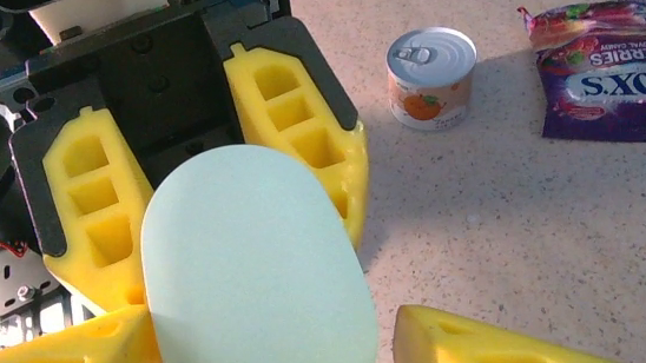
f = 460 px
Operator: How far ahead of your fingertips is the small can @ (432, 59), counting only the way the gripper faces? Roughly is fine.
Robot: 0.33 m
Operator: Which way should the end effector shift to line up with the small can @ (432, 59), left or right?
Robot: Right
